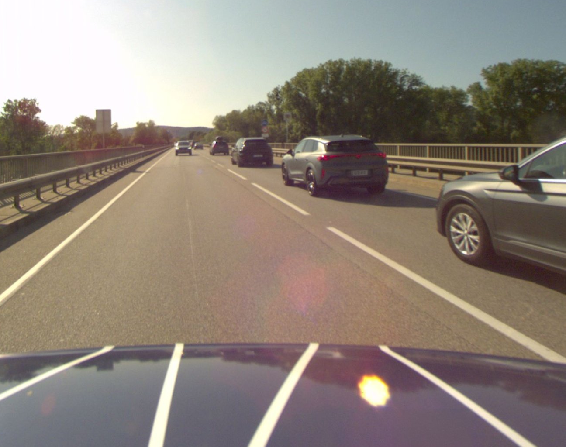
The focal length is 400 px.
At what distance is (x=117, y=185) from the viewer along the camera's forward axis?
14.6 metres

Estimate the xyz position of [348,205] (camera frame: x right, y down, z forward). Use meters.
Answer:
(1.44, -0.47, 10.29)

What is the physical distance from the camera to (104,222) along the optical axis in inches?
313

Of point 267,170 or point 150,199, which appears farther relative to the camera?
point 267,170

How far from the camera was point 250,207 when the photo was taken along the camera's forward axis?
396 inches

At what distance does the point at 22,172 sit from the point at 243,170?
1251 cm

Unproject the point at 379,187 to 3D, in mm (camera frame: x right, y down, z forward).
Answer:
(2096, -872, 10030)

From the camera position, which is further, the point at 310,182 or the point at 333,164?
the point at 310,182

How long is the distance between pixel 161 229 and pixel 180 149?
39221 millimetres

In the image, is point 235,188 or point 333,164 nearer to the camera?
point 333,164

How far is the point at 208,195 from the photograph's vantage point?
39.3ft

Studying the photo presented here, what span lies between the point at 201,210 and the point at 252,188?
4.34 meters

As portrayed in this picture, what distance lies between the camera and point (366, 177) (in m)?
10.1

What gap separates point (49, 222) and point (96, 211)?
4.75 ft

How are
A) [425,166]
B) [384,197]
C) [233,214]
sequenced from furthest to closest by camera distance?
[425,166] → [384,197] → [233,214]

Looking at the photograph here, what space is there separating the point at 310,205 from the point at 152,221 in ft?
13.2

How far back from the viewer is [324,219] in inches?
343

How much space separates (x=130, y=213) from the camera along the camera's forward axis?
349 inches

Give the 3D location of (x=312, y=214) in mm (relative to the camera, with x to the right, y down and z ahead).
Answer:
(561, -231, 9242)

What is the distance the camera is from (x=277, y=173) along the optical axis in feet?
62.6

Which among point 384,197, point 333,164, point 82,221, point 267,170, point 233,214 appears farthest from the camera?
point 267,170

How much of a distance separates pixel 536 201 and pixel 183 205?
24.5 feet

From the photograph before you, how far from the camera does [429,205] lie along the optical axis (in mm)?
10325
